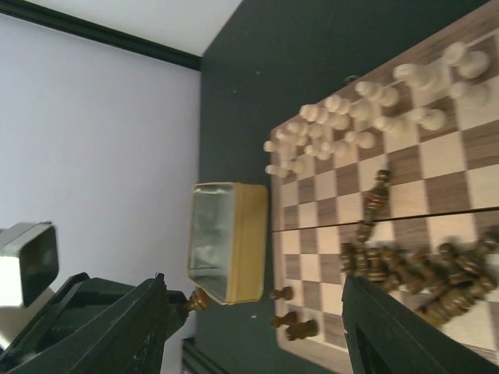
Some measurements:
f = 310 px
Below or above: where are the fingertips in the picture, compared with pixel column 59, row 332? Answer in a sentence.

The fingertips appear above pixel column 59, row 332 in the picture.

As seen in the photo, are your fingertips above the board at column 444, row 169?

No.

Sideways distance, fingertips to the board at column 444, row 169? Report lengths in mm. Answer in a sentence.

The side offset from the fingertips to the board at column 444, row 169 works out to 143 millimeters right.

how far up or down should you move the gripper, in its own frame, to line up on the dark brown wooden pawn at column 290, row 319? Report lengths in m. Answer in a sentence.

The TCP, moving up or down in the tool frame to center on the dark brown wooden pawn at column 290, row 319, needs to go 0.216 meters down.

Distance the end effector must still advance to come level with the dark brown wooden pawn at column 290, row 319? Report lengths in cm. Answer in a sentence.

Along where the gripper points, the separation between its tips and the dark brown wooden pawn at column 290, row 319 is 17.8 centimeters.

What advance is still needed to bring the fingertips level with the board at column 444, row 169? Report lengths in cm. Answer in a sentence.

Depth-wise, along the approach, the board at column 444, row 169 lies in front of the fingers by 14.0 centimeters.

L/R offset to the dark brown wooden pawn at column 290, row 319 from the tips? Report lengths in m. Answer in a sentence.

Measured left/right from the fingertips, the dark brown wooden pawn at column 290, row 319 sits 0.045 meters right.

